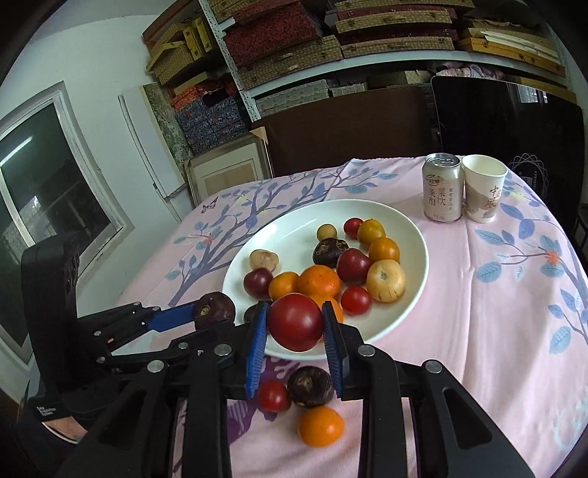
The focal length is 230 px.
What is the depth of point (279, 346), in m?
0.21
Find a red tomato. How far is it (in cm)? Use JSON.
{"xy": [294, 322], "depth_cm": 10.9}
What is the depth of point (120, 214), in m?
1.07
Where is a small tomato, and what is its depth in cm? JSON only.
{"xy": [273, 395], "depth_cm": 17.0}
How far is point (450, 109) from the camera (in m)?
0.62
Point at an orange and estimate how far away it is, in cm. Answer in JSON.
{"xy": [321, 426], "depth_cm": 13.1}
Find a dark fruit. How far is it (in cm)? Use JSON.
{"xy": [311, 385], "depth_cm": 17.1}
